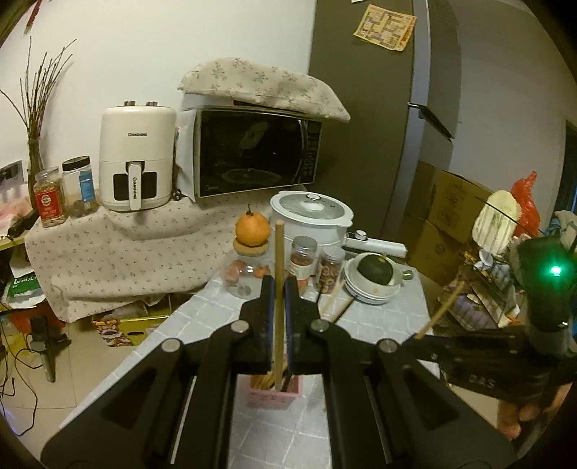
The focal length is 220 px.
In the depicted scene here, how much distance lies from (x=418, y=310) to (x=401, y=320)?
9.2cm

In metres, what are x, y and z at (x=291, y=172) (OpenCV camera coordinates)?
(0.046, -0.211, 0.830)

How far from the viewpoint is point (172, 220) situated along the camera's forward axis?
664 mm

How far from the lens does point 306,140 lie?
80.5 cm

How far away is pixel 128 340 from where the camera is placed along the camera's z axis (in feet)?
1.82

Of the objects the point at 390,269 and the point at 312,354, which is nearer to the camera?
the point at 312,354

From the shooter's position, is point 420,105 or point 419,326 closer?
point 419,326

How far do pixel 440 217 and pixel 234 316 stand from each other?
1234mm

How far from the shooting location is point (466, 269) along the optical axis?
0.55 metres

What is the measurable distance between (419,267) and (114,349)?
5.521 feet

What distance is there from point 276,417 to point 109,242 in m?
0.69

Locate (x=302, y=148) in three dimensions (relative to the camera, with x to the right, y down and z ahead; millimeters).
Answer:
(89, -303, 810)

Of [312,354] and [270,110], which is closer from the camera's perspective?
[312,354]

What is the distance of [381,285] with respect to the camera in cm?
52.2

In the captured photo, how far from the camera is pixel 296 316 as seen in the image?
8.8 centimetres

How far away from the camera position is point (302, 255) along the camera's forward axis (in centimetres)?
52.2

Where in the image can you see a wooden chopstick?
[278, 288]

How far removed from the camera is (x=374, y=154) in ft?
2.95

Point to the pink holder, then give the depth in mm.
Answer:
(274, 397), 251 mm

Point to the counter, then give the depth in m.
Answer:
[382,310], 0.540 m
